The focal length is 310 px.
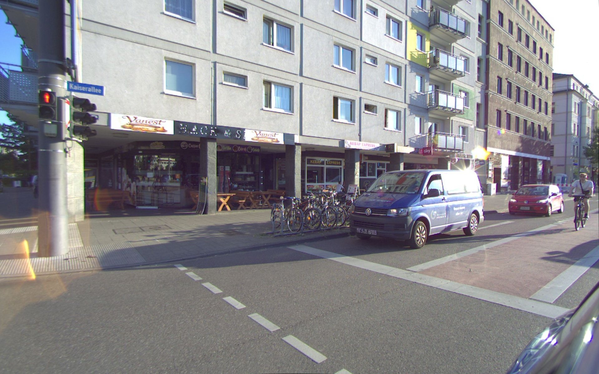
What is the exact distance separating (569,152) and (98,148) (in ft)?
206

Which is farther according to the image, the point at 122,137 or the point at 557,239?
the point at 122,137

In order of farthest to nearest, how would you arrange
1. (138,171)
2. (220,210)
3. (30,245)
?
1. (138,171)
2. (220,210)
3. (30,245)

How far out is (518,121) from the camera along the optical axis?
33543mm

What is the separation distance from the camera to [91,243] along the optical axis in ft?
23.6

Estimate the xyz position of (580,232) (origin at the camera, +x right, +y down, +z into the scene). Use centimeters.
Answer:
(853, 142, 928)

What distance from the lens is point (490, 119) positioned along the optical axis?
2839cm

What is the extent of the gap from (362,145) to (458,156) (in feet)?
35.1

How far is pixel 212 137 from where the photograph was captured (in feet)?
41.5

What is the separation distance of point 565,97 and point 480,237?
188ft

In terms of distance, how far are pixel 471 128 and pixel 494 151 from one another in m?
5.02

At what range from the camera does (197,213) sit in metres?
12.5

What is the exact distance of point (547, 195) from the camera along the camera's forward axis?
1449cm

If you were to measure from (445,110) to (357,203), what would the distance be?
59.9ft

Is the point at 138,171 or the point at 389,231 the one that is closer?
the point at 389,231

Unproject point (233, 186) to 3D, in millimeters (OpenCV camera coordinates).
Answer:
(-3200, 166, 15922)

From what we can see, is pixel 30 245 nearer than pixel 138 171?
Yes

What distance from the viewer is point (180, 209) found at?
45.2 ft

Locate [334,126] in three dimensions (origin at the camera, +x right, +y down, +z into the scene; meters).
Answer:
(2.07, -2.94, 16.48)

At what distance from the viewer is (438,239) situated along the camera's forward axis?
838 centimetres

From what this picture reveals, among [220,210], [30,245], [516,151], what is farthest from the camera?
[516,151]

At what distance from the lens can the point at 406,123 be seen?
806 inches

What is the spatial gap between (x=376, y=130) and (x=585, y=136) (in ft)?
181
